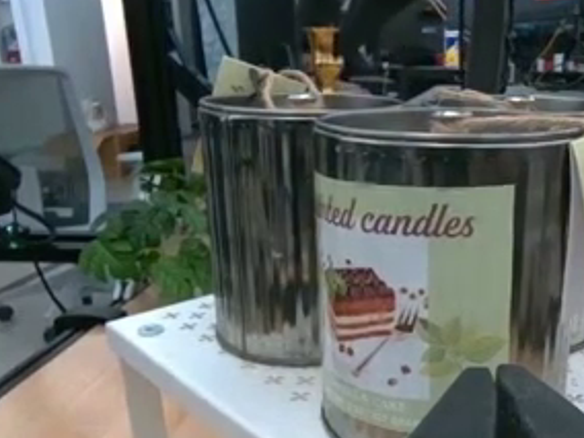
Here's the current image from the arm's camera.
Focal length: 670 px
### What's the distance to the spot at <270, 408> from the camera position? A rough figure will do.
21 centimetres

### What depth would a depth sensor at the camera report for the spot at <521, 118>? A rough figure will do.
16 centimetres

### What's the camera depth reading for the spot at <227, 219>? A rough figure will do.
24 centimetres

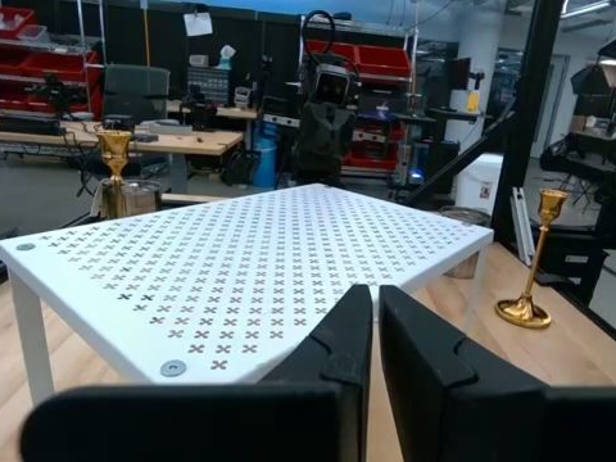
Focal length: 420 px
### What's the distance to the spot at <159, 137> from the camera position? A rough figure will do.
209 centimetres

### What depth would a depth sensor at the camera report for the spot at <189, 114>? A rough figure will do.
301 centimetres

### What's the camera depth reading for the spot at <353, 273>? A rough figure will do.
26 centimetres

